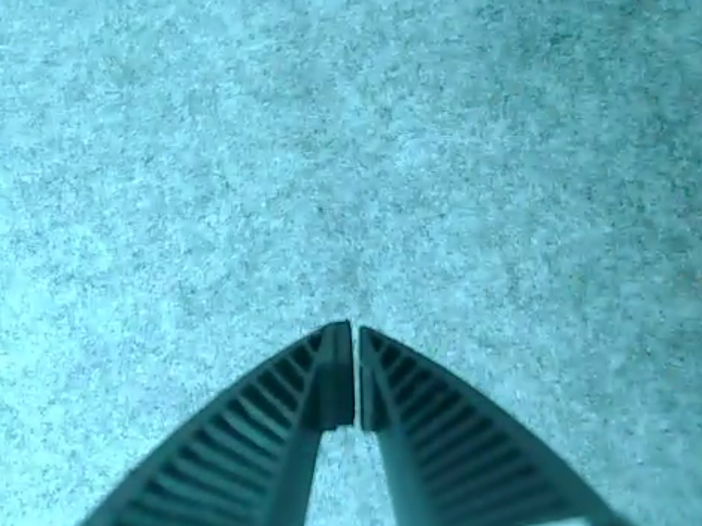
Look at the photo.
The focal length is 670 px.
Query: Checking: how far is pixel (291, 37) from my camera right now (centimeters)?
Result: 27.2 cm.
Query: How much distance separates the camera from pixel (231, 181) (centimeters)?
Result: 28.2 cm.
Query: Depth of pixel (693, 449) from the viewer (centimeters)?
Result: 25.4 cm.
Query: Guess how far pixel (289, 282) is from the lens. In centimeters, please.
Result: 28.1 cm.
